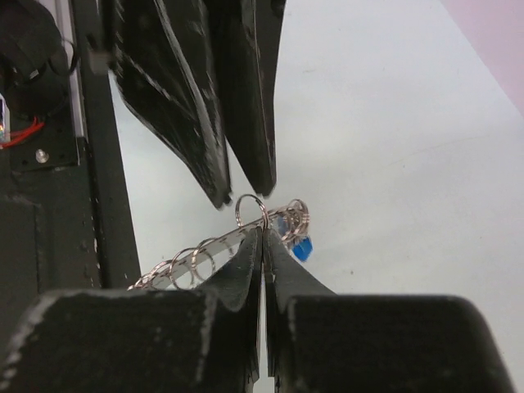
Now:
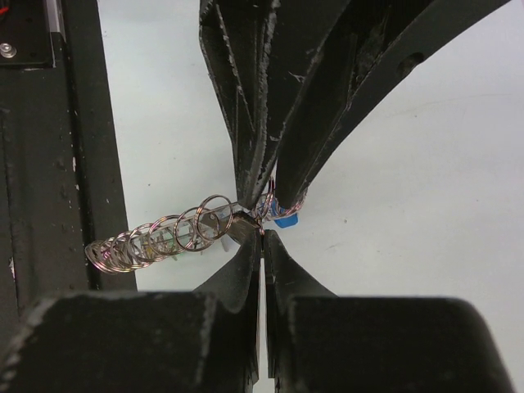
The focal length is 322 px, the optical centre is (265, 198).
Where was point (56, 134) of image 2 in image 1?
[79, 221]
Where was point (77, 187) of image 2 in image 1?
[98, 266]
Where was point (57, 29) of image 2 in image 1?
[81, 134]
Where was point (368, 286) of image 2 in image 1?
hidden
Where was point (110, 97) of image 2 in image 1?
[125, 183]
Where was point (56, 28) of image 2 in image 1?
[80, 133]
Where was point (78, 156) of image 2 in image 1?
[98, 238]
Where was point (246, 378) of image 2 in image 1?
on the gripper
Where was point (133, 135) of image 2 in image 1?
[146, 214]
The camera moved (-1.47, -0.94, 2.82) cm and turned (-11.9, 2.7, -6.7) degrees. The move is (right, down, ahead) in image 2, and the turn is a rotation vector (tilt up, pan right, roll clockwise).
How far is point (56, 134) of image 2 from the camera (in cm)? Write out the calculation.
Same point in image 1: (79, 221)
Lens distortion: small
Corrected for the turn = (79, 221) rotated by (11.9, -2.7, 6.7) degrees = (58, 130)
Parallax in y = 130 - 134 = -4 px, too small to triangulate
Depth by eye ~ 32.9 cm
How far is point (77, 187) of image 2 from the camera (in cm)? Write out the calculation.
Same point in image 1: (98, 266)
Lens distortion: small
Corrected for the turn = (98, 266) rotated by (11.9, -2.7, 6.7) degrees = (78, 178)
Parallax in y = 178 - 187 = -9 px, too small to triangulate
Depth by eye ~ 32.6 cm
